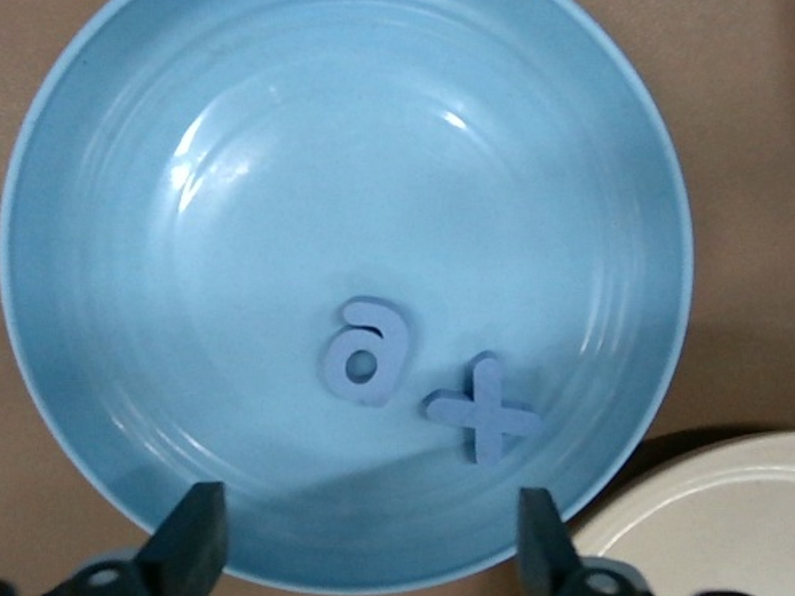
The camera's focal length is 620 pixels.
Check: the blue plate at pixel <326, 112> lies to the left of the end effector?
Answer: yes
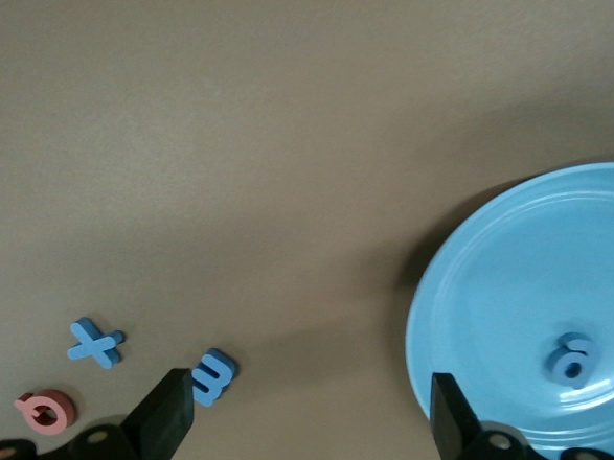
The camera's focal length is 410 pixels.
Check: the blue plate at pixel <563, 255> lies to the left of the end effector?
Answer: no
